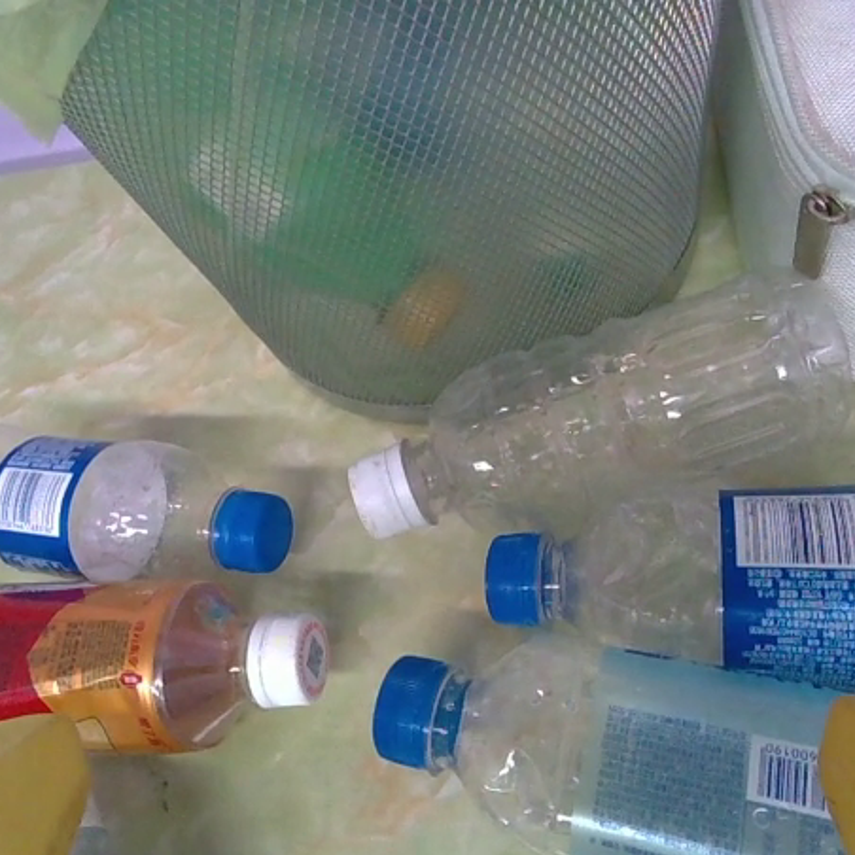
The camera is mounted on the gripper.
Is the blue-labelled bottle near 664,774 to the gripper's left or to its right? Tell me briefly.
Looks like right.

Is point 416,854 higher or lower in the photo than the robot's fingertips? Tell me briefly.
Point 416,854 is lower in the photo.

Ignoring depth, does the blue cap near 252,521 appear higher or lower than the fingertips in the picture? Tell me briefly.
In the picture, the blue cap near 252,521 appears higher than the fingertips.

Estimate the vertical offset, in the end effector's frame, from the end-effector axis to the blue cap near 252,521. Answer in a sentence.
Shift 6.0 centimeters down.

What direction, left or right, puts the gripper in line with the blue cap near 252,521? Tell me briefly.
The blue cap near 252,521? left.

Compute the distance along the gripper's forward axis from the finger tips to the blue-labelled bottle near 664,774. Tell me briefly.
5.8 centimeters more.

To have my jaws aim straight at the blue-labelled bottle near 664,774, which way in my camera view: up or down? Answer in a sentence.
Move the hand down.

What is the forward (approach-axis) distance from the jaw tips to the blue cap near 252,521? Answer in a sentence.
That'd be 16.1 centimeters.

